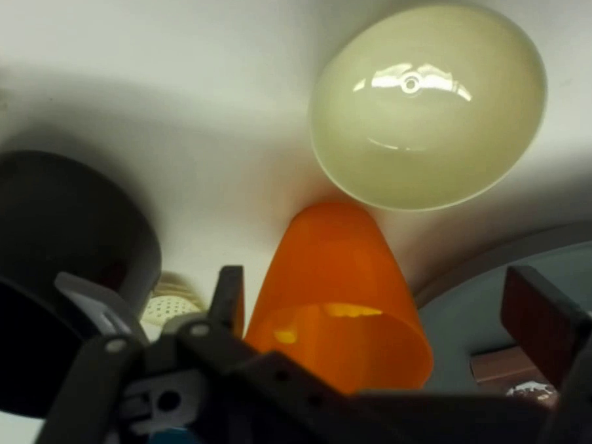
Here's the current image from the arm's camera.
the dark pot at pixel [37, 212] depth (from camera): 19cm
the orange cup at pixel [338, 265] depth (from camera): 20cm
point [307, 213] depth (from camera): 24cm
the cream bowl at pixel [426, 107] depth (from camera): 19cm
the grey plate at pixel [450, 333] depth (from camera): 29cm
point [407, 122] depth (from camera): 20cm
